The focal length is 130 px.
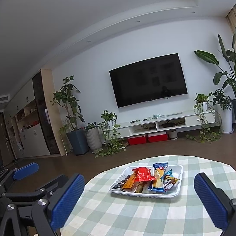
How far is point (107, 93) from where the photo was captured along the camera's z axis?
2.731 meters

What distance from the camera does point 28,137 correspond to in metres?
3.671

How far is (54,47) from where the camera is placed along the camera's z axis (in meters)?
2.713

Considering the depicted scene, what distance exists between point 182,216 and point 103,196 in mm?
331

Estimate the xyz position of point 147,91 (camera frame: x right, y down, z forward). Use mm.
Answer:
(528, -502, 2391)

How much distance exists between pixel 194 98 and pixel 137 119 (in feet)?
3.879

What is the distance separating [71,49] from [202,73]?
2.813 meters

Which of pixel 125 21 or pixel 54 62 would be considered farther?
pixel 54 62

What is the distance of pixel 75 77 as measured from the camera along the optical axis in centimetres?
297.9

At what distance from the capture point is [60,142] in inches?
123.91

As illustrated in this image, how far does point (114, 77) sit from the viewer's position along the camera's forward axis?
8.445 feet

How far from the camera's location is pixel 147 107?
8.106 feet

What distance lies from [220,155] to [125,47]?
2516mm

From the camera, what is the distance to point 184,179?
435 mm

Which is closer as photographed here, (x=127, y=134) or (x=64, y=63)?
(x=127, y=134)

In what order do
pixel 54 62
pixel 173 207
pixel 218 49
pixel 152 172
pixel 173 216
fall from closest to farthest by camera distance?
pixel 173 216
pixel 173 207
pixel 152 172
pixel 218 49
pixel 54 62

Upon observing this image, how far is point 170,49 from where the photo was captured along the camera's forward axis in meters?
2.144

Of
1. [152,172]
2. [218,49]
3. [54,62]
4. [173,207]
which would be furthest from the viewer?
[54,62]

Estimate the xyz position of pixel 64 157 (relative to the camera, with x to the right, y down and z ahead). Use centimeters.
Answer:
(-132.7, 89.8, 294.6)

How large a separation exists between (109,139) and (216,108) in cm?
198.2

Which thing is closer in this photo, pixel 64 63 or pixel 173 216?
pixel 173 216

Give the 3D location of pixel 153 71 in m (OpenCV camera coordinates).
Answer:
(0.618, -0.874, 2.287)

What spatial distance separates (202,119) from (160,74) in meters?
1.075
